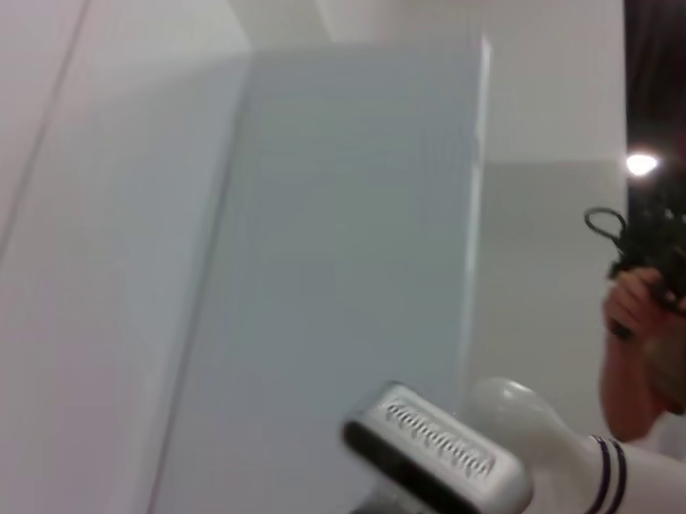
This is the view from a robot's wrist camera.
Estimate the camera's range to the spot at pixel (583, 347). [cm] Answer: Roughly 177.2 cm.
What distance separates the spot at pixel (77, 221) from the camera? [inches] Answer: The camera is 28.2 in from the spot at pixel (77, 221).
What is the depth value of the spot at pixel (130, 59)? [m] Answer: It's 0.800 m away.
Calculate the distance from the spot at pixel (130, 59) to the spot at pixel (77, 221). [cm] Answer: Estimated: 21.2 cm.
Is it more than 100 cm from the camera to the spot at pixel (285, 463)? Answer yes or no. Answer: no
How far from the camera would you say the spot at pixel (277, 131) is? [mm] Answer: Approximately 1057 mm.
